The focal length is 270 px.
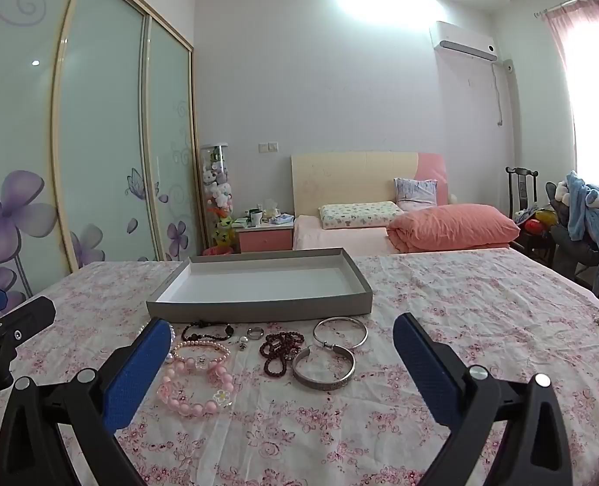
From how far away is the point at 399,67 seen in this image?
206.3 centimetres

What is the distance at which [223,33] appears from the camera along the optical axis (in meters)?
1.957

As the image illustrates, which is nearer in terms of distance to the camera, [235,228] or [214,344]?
[214,344]

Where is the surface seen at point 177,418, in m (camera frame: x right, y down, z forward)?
(-0.110, 0.163, 0.189)

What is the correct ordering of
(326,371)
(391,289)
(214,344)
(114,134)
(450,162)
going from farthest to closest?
1. (450,162)
2. (114,134)
3. (391,289)
4. (214,344)
5. (326,371)

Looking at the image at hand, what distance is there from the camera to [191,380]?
0.793 feet

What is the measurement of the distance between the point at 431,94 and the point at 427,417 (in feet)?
9.193

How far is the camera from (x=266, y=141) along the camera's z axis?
2.284 metres

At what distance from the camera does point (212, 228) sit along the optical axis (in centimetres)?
236.2

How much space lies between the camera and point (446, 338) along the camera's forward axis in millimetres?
281

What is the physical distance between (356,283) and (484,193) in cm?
282.1

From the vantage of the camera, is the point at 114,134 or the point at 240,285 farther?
the point at 114,134

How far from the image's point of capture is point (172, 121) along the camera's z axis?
180.2 cm

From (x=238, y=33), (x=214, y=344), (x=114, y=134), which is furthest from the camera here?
(x=238, y=33)

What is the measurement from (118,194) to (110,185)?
3.54 inches

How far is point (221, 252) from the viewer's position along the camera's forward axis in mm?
2185

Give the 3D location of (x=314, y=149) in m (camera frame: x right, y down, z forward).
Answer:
(0.145, -0.836, 2.307)

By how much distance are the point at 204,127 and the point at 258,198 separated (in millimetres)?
866

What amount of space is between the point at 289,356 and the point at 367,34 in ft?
9.236

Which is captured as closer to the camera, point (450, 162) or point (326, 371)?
point (326, 371)

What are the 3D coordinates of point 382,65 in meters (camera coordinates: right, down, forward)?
(0.818, -1.677, 2.063)

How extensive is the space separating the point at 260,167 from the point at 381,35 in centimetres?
184.8

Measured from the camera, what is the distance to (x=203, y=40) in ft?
6.459
